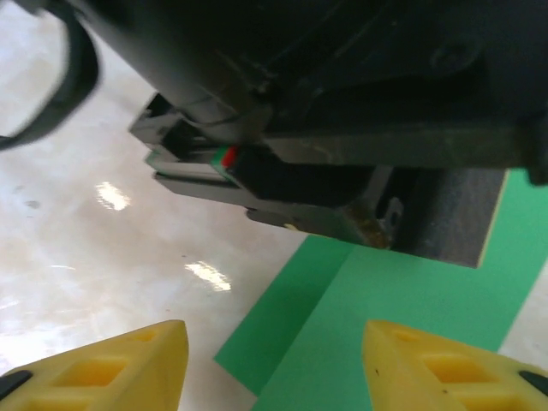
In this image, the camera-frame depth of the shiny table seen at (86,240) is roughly 0.142m.
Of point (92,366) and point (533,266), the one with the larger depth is point (533,266).
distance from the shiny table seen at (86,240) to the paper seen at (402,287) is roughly 0.140m
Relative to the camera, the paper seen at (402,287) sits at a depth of 0.151m.
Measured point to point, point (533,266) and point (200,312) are 0.158m apart.
